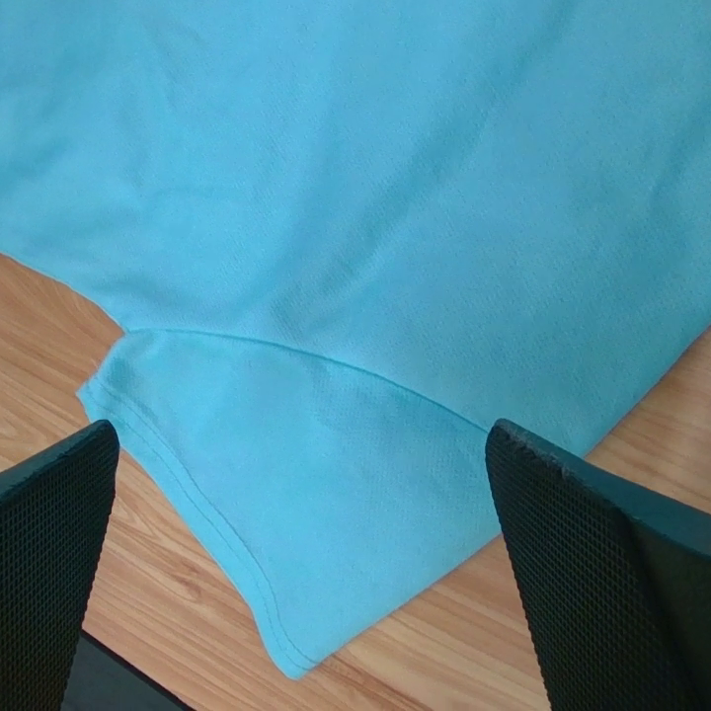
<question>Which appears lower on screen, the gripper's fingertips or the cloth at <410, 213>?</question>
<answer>the gripper's fingertips</answer>
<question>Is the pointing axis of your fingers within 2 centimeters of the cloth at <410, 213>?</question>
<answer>no</answer>
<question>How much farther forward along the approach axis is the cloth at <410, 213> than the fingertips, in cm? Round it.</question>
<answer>10</answer>
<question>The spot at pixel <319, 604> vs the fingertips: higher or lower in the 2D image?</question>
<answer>lower</answer>
